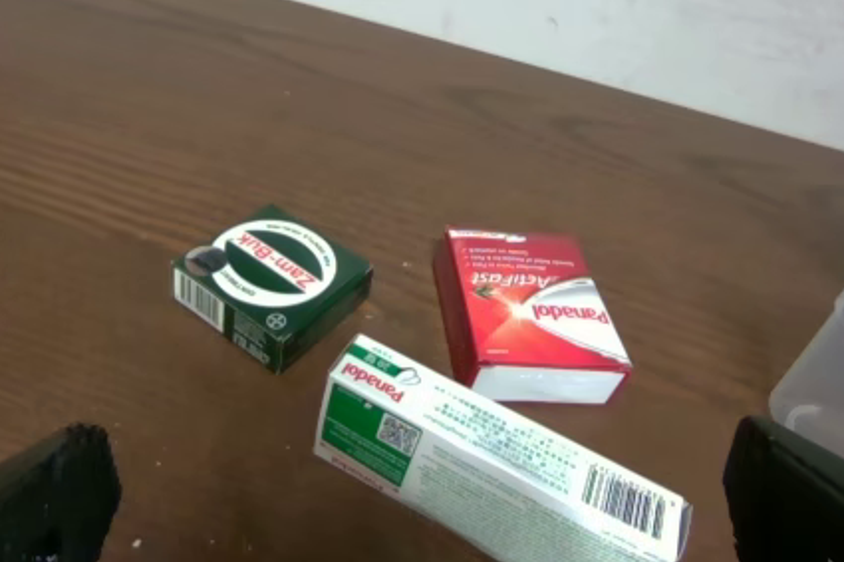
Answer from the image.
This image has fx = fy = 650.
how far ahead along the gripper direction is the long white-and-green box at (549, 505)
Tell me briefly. Estimated 0.071 m.
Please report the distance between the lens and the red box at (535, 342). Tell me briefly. Looks like 0.278 m.
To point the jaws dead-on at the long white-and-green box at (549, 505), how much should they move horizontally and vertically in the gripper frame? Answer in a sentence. The gripper should go 0.045 m right and 0.094 m down.
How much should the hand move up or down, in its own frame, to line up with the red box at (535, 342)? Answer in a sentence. For the arm to point straight at the red box at (535, 342), its up/down shift in the gripper frame is 0.095 m down.
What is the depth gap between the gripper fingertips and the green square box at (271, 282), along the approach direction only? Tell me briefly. Around 0.169 m forward.
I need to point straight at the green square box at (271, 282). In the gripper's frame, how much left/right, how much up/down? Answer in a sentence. In gripper coordinates, pointing the fingers straight at the green square box at (271, 282) calls for a shift of 0.058 m left and 0.073 m down.
